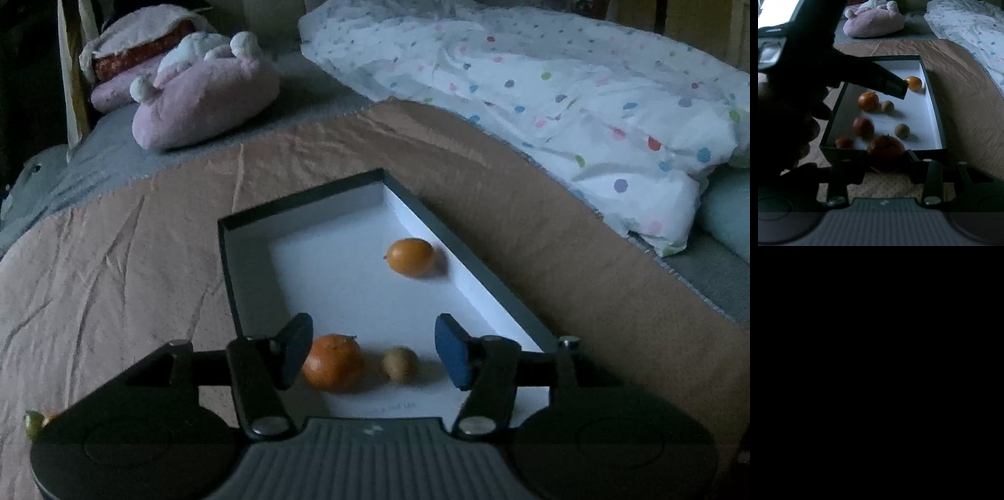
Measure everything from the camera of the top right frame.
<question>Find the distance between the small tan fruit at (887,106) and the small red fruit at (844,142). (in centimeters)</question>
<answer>11 centimetres</answer>
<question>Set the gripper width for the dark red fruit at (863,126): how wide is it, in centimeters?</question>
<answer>4 centimetres</answer>
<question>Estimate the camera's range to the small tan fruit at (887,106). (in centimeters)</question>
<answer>31 centimetres</answer>
